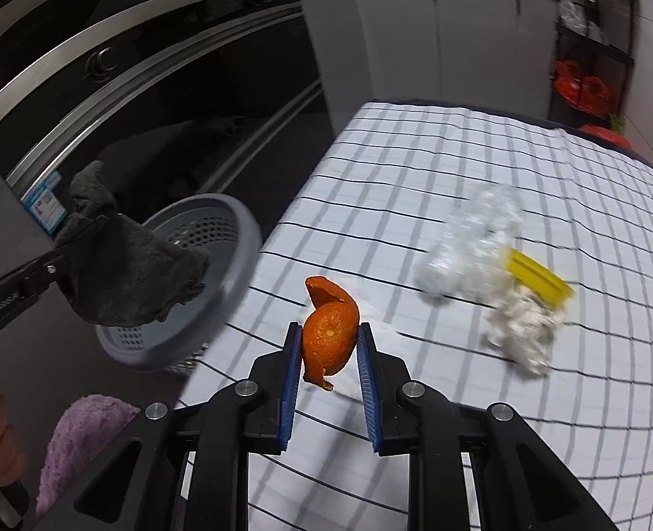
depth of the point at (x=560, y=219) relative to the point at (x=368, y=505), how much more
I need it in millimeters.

109 millimetres

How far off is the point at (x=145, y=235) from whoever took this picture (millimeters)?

187 millimetres

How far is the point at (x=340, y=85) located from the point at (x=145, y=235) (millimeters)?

1059 millimetres

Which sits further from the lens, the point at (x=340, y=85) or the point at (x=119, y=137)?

The point at (x=340, y=85)

